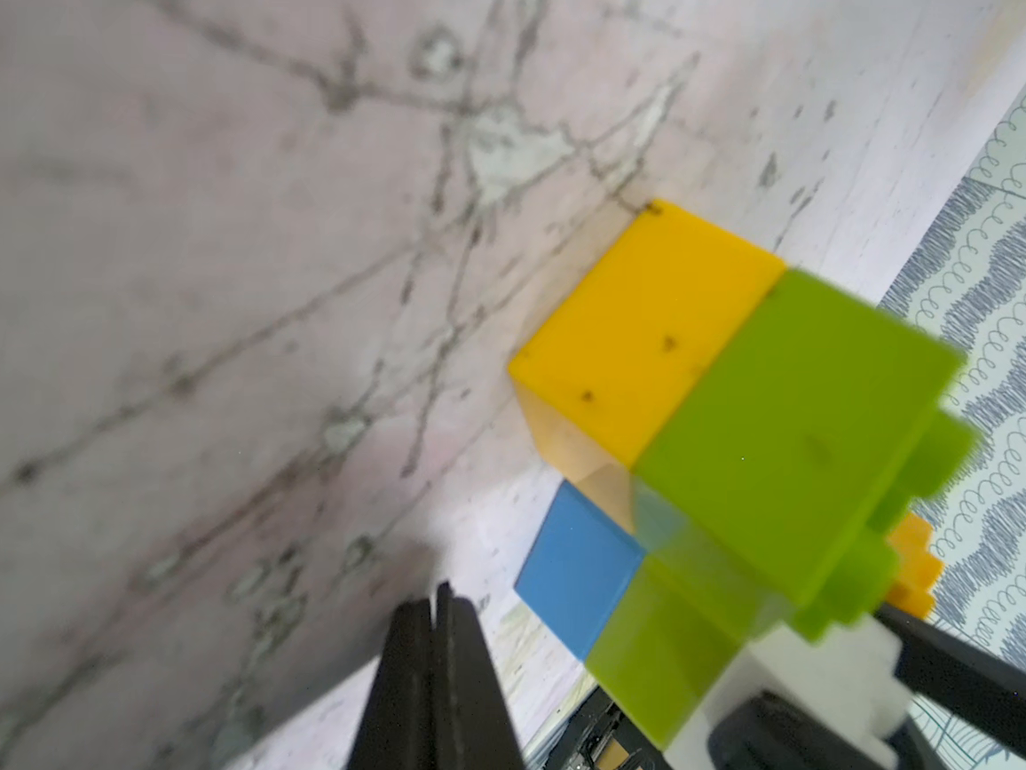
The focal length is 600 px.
If the blue brick @ (581, 562) and the yellow brick @ (611, 362) were lined up directly in front of the lens without changing how far each is from it, which would be at least partly hidden, the yellow brick @ (611, 362) or the blue brick @ (581, 562)?
The blue brick
Picture a shutter sliding up over the image from the bottom. Which gets covered first: the yellow brick @ (611, 362) or the lime green brick @ (659, 658)?
The lime green brick
Rebuilding this photo as paper cutout layers, should the yellow brick @ (611, 362) be placed behind the blue brick @ (581, 562)?
No
